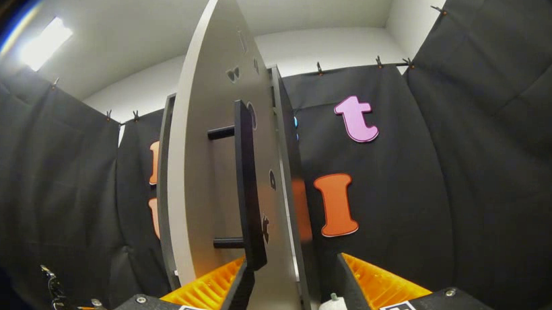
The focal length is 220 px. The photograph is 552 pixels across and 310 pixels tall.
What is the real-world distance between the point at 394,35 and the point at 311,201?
85.33 inches

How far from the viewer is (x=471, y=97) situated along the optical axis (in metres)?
0.577

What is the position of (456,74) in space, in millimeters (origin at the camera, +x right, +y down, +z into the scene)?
(773, -412, 634)

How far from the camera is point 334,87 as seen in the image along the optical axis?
43.01 inches

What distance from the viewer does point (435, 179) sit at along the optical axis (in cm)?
78.5

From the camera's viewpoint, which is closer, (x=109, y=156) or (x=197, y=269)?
(x=197, y=269)

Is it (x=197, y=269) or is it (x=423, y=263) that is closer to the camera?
(x=197, y=269)

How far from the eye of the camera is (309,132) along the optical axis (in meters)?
1.036

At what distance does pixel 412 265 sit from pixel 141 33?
321.3 centimetres

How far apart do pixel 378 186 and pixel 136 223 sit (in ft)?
4.334

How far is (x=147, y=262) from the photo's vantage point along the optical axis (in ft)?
3.015

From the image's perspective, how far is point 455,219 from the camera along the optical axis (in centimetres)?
67.9

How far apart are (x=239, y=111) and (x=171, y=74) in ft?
8.128

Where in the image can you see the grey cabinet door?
(226, 194)

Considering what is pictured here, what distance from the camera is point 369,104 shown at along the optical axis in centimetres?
100.0

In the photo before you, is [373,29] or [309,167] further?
[373,29]

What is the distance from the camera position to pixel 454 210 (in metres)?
0.693

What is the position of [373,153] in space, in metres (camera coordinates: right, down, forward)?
(0.450, -0.008, 0.923)
